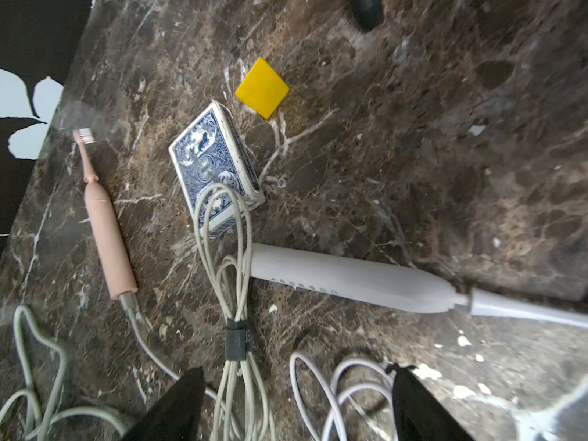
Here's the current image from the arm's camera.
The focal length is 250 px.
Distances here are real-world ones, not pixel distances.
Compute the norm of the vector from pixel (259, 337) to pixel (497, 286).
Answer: 173 millimeters
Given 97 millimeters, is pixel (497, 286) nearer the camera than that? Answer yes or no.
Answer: no
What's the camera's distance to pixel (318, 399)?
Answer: 183 millimeters
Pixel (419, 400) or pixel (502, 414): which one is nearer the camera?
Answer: pixel (419, 400)
